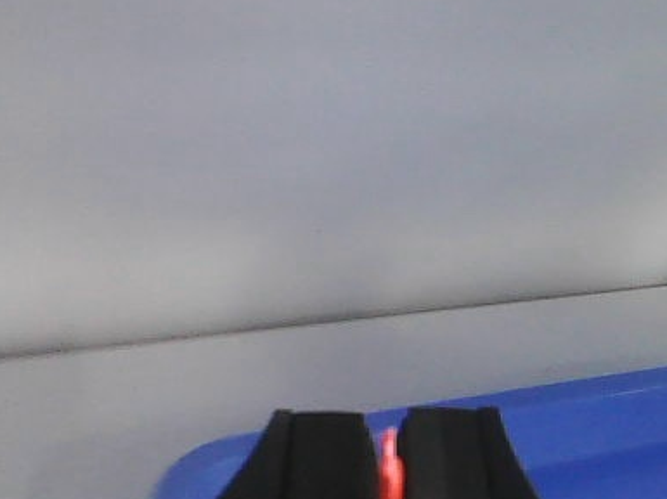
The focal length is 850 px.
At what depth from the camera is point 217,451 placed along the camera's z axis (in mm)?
350

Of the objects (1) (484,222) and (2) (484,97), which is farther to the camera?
(1) (484,222)

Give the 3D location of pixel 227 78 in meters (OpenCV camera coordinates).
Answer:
(-0.051, -0.084, 0.425)

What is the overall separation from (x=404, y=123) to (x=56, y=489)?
0.250 m

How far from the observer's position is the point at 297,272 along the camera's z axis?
0.491m

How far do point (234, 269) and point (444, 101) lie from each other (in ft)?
0.487

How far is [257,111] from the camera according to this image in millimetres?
437

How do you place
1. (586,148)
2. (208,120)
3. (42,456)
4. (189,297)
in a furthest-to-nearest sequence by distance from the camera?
(586,148)
(189,297)
(208,120)
(42,456)

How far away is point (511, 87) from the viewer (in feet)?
1.578

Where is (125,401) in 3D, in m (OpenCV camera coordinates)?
(-0.101, 0.074, 0.425)

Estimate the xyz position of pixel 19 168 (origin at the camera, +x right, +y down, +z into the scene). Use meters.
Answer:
(-0.146, -0.038, 0.412)

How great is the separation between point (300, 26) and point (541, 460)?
240mm

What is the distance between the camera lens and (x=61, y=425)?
1.332ft

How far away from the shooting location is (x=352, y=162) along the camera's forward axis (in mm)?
469

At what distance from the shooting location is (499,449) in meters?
0.103

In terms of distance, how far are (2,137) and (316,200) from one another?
0.521ft

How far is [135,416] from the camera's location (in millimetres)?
415

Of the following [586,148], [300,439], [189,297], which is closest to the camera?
[300,439]

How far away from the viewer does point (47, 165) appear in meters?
0.416

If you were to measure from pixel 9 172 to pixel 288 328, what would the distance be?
0.170 meters

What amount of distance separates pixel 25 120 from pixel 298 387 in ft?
0.601

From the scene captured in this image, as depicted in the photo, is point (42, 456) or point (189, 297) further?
point (189, 297)
